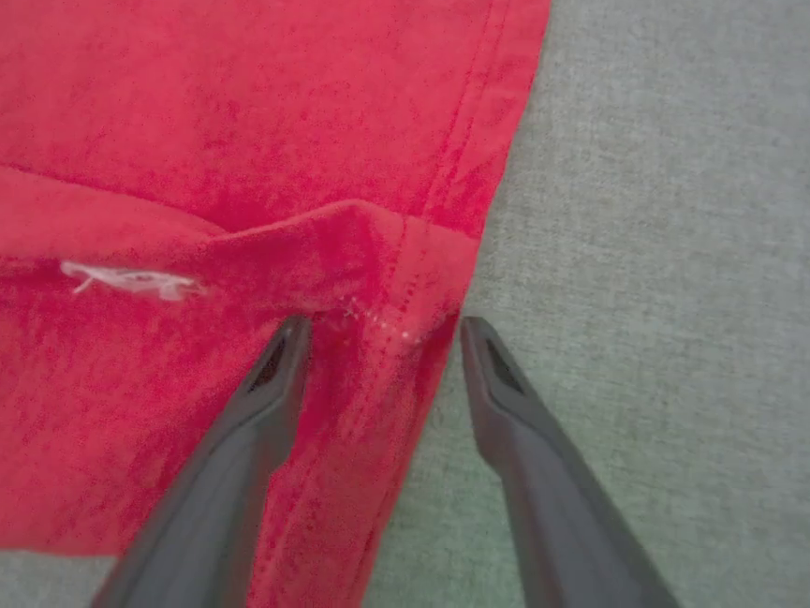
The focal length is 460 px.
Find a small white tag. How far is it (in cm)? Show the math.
Pixel: (132, 280)
Edges: (71, 276), (187, 291)
Span in pixels = √((187 - 71)² + (291 - 276)²) = 117 px
True span ≈ 2.8 cm
Depth = focal length · true span / span in pixels = 460 · 2.8 / 117 = 11.0 cm
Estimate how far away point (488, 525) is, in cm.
10.3
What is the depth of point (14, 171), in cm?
12.0
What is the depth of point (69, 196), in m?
0.117
